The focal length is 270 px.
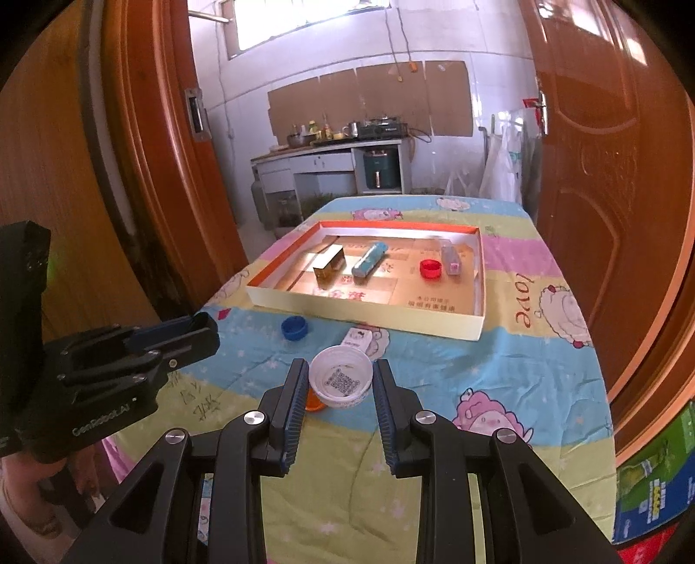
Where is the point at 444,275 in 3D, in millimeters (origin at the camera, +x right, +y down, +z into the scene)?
(137, -29, 344)

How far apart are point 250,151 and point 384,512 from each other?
9.792 ft

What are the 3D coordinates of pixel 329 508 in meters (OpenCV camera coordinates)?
(-0.009, 0.150, 0.147)

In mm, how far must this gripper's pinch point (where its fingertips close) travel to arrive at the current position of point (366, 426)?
101

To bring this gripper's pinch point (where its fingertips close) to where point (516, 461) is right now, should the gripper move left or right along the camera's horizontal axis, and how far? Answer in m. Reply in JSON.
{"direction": "right", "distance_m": 0.043}

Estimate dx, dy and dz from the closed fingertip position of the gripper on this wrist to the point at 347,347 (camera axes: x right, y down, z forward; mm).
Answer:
(1, -12, 1)

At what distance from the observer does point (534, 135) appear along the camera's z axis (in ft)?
4.531

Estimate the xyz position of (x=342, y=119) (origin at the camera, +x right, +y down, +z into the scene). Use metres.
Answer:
(0.003, -1.511, 1.931)

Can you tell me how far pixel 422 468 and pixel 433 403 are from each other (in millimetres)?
161

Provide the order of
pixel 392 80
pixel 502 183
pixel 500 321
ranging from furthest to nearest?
pixel 392 80 > pixel 502 183 > pixel 500 321

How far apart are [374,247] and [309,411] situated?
0.266m

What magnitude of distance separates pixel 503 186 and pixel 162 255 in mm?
1529

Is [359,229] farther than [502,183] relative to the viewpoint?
No

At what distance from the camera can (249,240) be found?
243.6cm

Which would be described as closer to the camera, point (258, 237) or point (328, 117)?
point (328, 117)

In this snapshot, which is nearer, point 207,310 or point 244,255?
point 207,310

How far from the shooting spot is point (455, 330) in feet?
0.828

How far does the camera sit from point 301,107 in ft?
6.447

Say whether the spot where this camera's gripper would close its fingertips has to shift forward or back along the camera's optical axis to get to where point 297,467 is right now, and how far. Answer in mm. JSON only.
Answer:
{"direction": "forward", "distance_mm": 48}

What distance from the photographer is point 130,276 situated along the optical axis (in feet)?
0.922

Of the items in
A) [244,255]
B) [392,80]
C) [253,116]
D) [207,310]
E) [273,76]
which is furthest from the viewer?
[253,116]

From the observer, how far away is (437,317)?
0.827 feet

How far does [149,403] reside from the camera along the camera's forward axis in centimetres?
9.2

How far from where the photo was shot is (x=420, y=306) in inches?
12.09

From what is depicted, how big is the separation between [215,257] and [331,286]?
0.695 feet

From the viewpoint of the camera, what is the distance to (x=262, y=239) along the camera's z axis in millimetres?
2376

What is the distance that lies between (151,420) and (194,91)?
1.577ft
